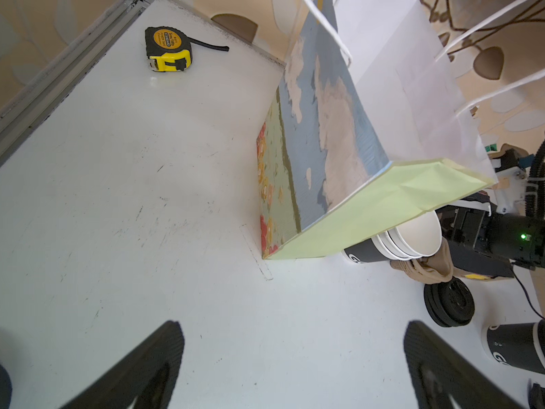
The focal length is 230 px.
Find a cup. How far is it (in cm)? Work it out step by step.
Pixel: (538, 347)
Endpoints: (530, 370), (544, 319)
Size in pixels = √((544 − 530)² + (370 − 319)²) = 53 px
Real size ≈ 8.8 cm
Depth = focal length × real size ÷ size in pixels = 230 × 8.8 ÷ 53 = 38.2 cm
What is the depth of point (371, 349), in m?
0.366
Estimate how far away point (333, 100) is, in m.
0.172
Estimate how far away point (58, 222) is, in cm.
26.5
